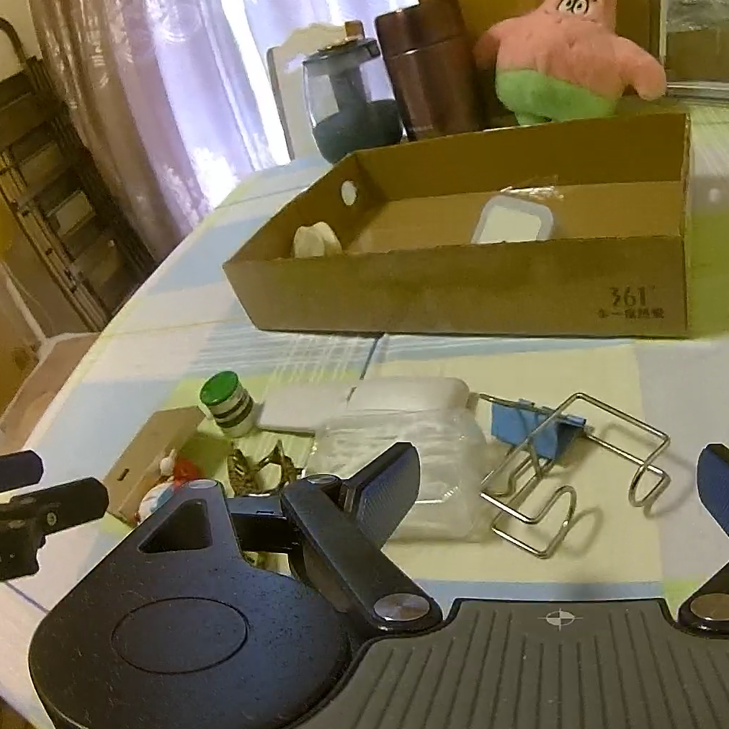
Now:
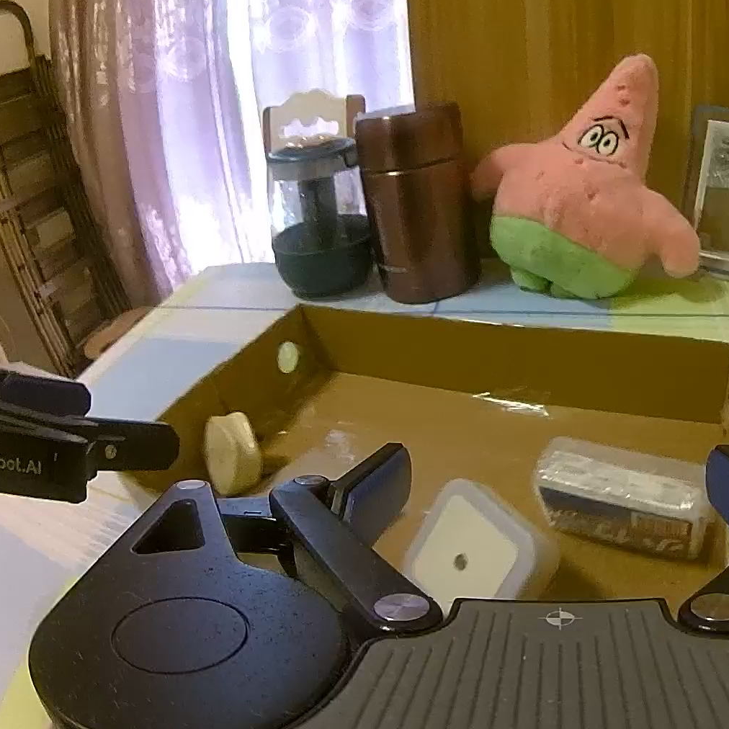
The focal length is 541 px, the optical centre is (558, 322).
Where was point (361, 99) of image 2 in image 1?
[358, 23]
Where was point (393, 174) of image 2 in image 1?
[411, 52]
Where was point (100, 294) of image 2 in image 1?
[127, 260]
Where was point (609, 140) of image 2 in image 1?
[581, 3]
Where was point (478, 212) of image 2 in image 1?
[483, 78]
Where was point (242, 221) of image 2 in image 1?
[258, 159]
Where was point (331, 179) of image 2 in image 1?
[359, 69]
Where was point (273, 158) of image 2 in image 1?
[305, 61]
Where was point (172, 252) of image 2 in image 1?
[193, 203]
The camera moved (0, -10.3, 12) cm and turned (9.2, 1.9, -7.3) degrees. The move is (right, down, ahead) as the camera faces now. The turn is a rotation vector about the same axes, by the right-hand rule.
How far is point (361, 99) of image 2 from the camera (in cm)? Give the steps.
In image 1: (358, 23)
Lens distortion: too large to triangulate
Depth ~ 108.1 cm
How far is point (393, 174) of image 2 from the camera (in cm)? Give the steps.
In image 1: (411, 52)
Lens distortion: too large to triangulate
Depth ~ 48.2 cm
